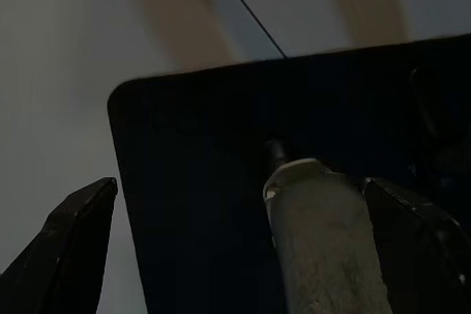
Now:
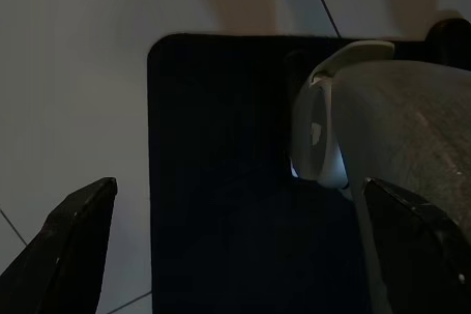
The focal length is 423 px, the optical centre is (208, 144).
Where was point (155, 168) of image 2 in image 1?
[133, 209]
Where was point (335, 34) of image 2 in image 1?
[281, 56]
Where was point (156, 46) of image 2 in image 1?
[113, 94]
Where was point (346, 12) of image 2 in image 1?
[288, 34]
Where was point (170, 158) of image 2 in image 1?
[145, 197]
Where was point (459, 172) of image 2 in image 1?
moved
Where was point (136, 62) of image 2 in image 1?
[98, 113]
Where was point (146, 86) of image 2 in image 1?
[111, 133]
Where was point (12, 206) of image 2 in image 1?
[6, 265]
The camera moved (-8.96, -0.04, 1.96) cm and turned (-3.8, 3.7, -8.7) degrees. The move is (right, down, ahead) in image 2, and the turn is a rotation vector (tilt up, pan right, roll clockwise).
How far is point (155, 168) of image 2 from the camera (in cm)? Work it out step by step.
In image 1: (133, 209)
Lens distortion: small
With the camera's turn undone = (133, 209) rotated by (3.8, -3.7, 8.7) degrees = (98, 167)
Shift in x = 98 − 155 = -57 px
Pixels from centre = 98 − 208 = -110 px
Depth = (focal length × move right − pixels from centre × move ahead) ÷ shift = (423 × (-8.96) − (-110) × 1.96) ÷ (-57) = (-3790.08 − (-215.6)) ÷ (-57) = -3574.48 ÷ (-57) = 62.7 cm
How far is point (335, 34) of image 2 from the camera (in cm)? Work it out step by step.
In image 1: (281, 56)
Lens distortion: small
With the camera's turn undone = (281, 56) rotated by (3.8, -3.7, 8.7) degrees = (269, 38)
Shift in x = 269 − 335 = -66 px
Pixels from centre = 269 − 208 = 61 px
Depth = (focal length × move right − pixels from centre × move ahead) ÷ shift = (423 × (-8.96) − 61 × 1.96) ÷ (-66) = (-3790.08 − 119.56) ÷ (-66) = -3909.64 ÷ (-66) = 59.2 cm
